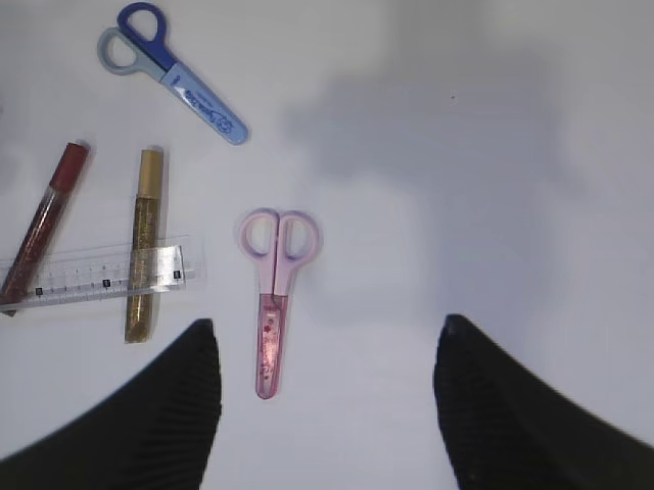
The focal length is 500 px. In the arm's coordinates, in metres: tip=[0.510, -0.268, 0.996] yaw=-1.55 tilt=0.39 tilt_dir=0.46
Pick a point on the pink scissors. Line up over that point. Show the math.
Pink scissors: pixel (276, 264)
Where the gripper would land: (373, 241)
Gap right in the image ~ -0.063 m
Gap up in the image ~ -0.017 m
Image right, in the arm's axes = (cos(yaw), sin(yaw)) = (cos(-1.55), sin(-1.55)) = (0.021, -1.000)
Image up, in the arm's axes = (-sin(yaw), cos(yaw)) = (1.000, 0.021)
Move = gap right * image right + gap up * image up = -0.063 * (0.021, -1.000) + (-0.017) * (1.000, 0.021) = (-0.018, 0.063) m
Goal = tip + move = (0.510, -0.268) + (-0.018, 0.063) = (0.492, -0.205) m
Length of the move = sqrt((-0.018)**2 + 0.063**2) = 0.066 m
Lined up already (within 0.02 m)? 0.066 >= 0.02, so no
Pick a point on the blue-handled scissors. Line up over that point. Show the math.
Blue-handled scissors: pixel (155, 60)
Where the gripper would land: (373, 241)
Gap right in the image ~ -0.147 m
Gap up in the image ~ 0.120 m
Image right, in the arm's axes = (cos(yaw), sin(yaw)) = (cos(-1.55), sin(-1.55)) = (0.021, -1.000)
Image up, in the arm's axes = (-sin(yaw), cos(yaw)) = (1.000, 0.021)
Move = gap right * image right + gap up * image up = -0.147 * (0.021, -1.000) + 0.120 * (1.000, 0.021) = (0.117, 0.150) m
Goal = tip + move = (0.510, -0.268) + (0.117, 0.150) = (0.627, -0.118) m
Length of the move = sqrt(0.117**2 + 0.150**2) = 0.190 m
Lined up already (within 0.02 m)? 0.190 >= 0.02, so no
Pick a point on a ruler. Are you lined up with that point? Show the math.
Ruler: pixel (94, 275)
Where the gripper would land: (373, 241)
Gap right in the image ~ -0.189 m
Gap up in the image ~ -0.024 m
Image right, in the arm's axes = (cos(yaw), sin(yaw)) = (cos(-1.55), sin(-1.55)) = (0.021, -1.000)
Image up, in the arm's axes = (-sin(yaw), cos(yaw)) = (1.000, 0.021)
Move = gap right * image right + gap up * image up = -0.189 * (0.021, -1.000) + (-0.024) * (1.000, 0.021) = (-0.028, 0.188) m
Goal = tip + move = (0.510, -0.268) + (-0.028, 0.188) = (0.482, -0.080) m
Length of the move = sqrt((-0.028)**2 + 0.188**2) = 0.190 m
Lined up (within 0.02 m)? 0.190 >= 0.02, so no
